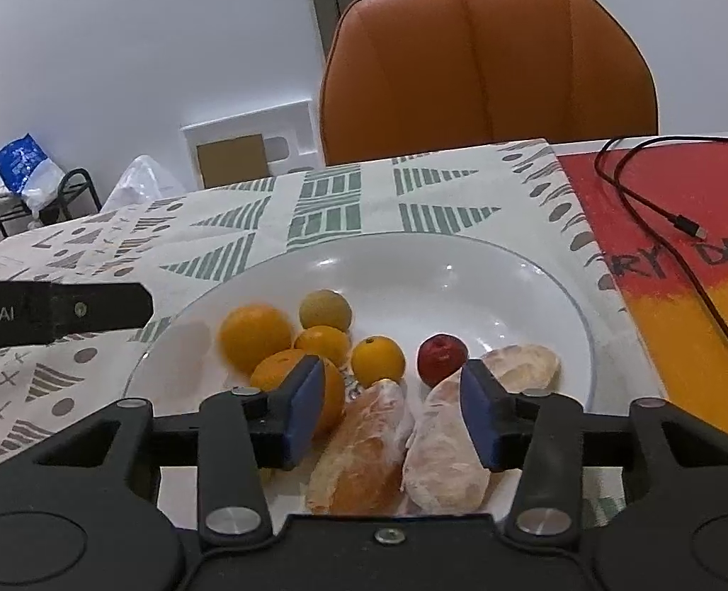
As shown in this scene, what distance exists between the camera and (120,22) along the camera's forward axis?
1.520 meters

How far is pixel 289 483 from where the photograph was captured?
8.52 inches

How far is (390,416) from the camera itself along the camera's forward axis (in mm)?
210

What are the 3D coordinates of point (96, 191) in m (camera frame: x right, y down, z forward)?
(-1.070, -0.390, 1.887)

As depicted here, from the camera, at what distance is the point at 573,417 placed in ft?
0.281

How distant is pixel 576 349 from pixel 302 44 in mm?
1618

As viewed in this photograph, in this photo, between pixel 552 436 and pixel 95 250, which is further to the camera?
pixel 95 250

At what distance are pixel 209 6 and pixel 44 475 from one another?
179.0 centimetres

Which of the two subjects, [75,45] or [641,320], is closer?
[641,320]

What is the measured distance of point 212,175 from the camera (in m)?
1.772

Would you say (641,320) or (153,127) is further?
(153,127)

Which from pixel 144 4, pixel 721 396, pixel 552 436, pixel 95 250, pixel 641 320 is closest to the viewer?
pixel 552 436

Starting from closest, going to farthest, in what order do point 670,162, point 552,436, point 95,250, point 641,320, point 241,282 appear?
1. point 552,436
2. point 641,320
3. point 241,282
4. point 670,162
5. point 95,250

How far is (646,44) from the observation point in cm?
114.3

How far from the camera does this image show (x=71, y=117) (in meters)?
1.718

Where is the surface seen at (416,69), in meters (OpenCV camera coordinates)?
(0.071, -0.315, 0.687)

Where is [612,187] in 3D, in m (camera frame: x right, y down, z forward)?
(0.202, -0.085, 0.391)

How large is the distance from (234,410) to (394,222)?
316 mm

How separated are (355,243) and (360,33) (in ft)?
1.604

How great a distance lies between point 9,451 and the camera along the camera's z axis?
260 mm

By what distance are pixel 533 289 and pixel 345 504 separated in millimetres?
132

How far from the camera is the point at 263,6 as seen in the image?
1493 mm

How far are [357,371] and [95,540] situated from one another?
0.194 m
